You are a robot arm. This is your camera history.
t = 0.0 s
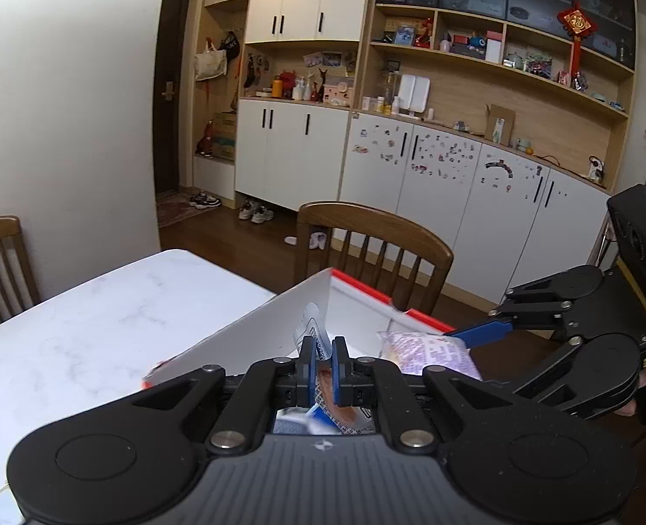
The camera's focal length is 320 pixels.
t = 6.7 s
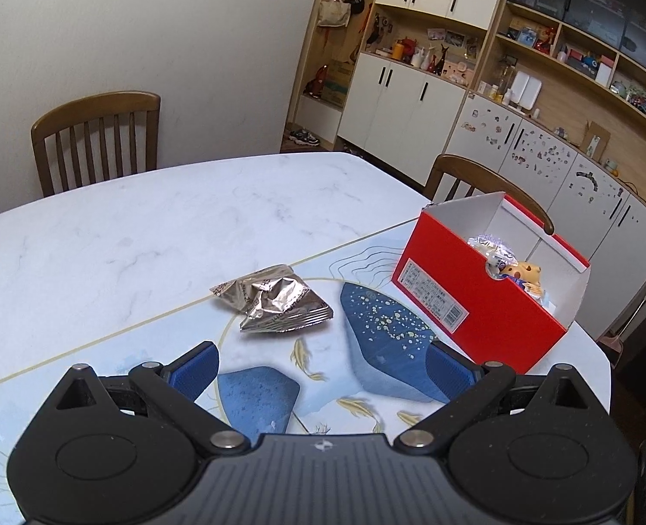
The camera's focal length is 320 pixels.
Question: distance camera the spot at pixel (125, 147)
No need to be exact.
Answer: 0.9 meters

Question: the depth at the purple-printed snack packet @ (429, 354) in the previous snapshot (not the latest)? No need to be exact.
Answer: 0.2 meters

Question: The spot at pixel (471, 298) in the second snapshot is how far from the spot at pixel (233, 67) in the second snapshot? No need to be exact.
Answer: 1.1 meters

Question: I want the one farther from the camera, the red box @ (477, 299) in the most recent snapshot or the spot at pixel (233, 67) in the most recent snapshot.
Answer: The spot at pixel (233, 67) in the most recent snapshot

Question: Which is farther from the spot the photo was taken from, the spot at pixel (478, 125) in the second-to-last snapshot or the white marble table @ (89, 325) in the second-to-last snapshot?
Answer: The spot at pixel (478, 125) in the second-to-last snapshot

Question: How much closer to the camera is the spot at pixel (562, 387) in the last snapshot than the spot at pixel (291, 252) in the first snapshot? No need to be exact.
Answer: 2.2 meters

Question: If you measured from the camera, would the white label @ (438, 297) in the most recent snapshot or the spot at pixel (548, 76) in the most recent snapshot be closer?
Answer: The white label @ (438, 297) in the most recent snapshot

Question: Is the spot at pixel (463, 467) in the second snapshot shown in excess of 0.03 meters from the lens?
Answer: Yes

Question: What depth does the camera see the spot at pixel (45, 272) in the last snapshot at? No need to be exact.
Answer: 0.3 meters

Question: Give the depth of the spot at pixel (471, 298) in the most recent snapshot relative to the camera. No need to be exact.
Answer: 0.3 meters

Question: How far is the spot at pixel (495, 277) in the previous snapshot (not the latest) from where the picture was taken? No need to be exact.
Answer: 1.7 meters

